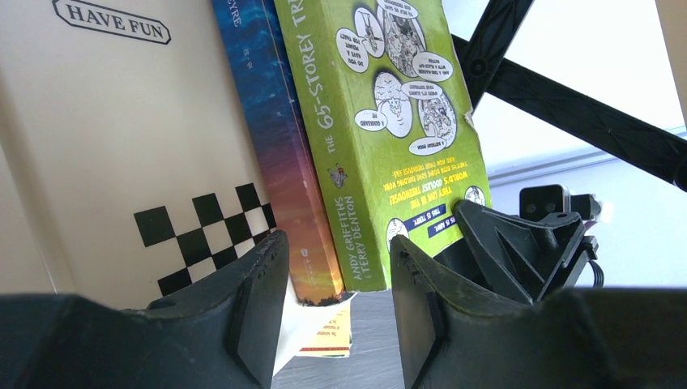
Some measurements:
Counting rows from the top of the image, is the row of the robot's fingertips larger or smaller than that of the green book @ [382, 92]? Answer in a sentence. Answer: The row number is larger for the robot's fingertips.
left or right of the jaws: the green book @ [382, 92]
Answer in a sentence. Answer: That's right.
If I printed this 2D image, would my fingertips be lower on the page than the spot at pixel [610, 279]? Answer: No.
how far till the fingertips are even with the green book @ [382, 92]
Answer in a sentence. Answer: The green book @ [382, 92] is 2.8 inches ahead.
